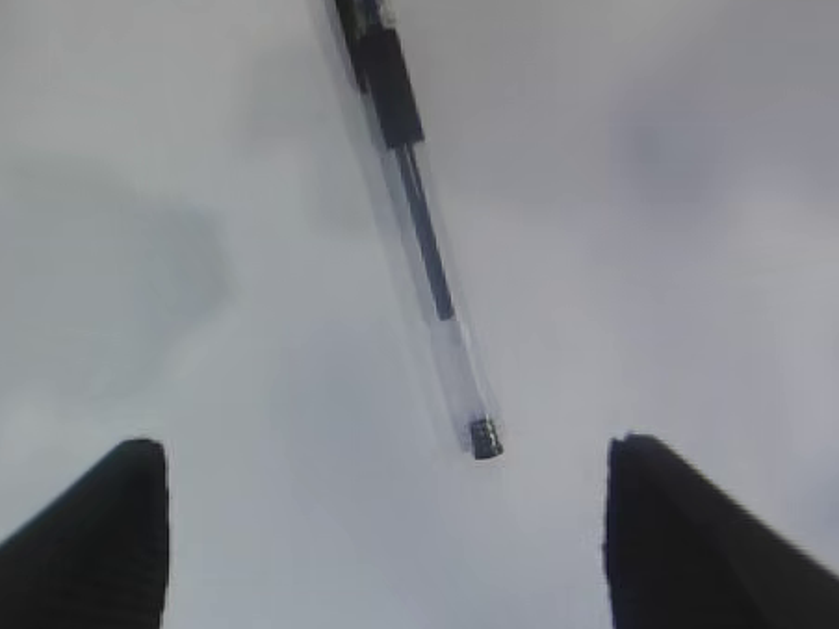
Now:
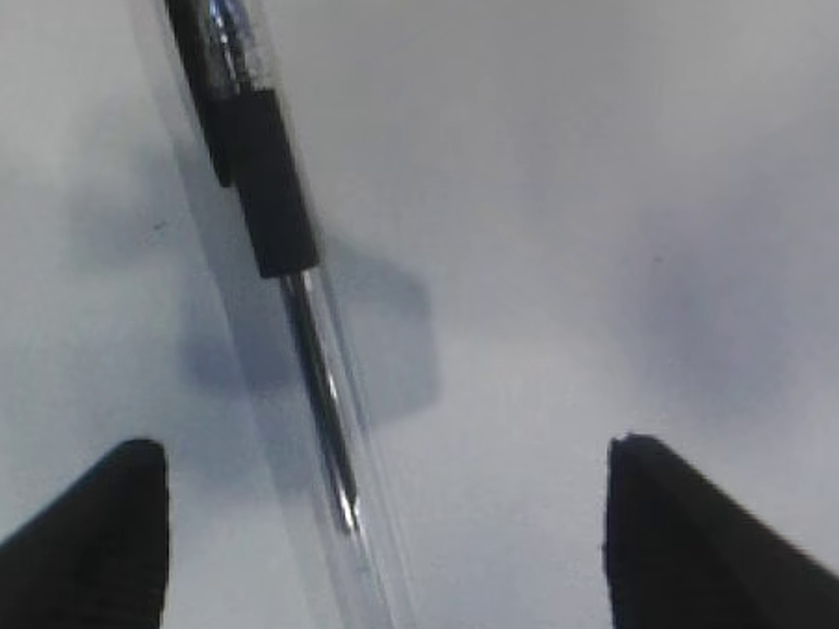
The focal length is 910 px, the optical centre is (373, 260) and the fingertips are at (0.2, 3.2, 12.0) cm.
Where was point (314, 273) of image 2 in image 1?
[420, 146]
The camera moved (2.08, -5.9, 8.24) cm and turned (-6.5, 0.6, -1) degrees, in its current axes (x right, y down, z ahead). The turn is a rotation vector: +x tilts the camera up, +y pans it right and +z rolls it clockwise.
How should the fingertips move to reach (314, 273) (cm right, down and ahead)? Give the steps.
Same point in image 1: (420, 146)
Lens distortion: small
With the camera's turn undone = (420, 146) rotated by (6.5, -0.6, 1) degrees = (414, 40)
Parallax in y = 40 - 273 = -233 px
Pixels from centre = 40 - 260 = -220 px
Depth = (focal length * move down - pixels from centre * move ahead) / parallax = (910 * (-5.9) - (-220) * 8.24) / (-233) = (-5369 - (-1812.8)) / (-233) = -3556.2 / (-233) = 15.3 cm
Right of the camera = (x - centre x) * depth / focal length = (314 - 373) * 15.3 / 910 = -1.0 cm
Down from the camera = (y - centre y) * depth / focal length = (273 - 260) * 15.3 / 910 = 0.2 cm
Offset = (right, down, depth) - fingertips = (-1.0, 0.2, 15.3) - (0.2, 3.2, 12.0) = (-1.2, -3.0, 3.3) cm
Between the fingers? no
